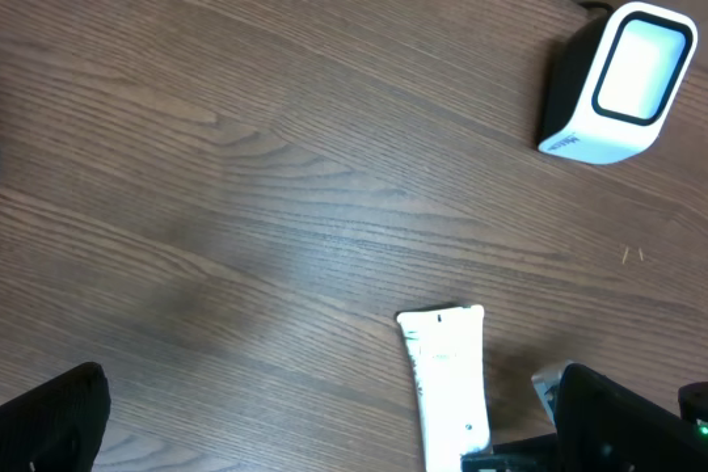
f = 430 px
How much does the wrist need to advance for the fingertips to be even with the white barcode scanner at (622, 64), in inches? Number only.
12.5

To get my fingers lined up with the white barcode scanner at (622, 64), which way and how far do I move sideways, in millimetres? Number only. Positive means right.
254

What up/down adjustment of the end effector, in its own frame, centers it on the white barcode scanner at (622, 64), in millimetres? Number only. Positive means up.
46

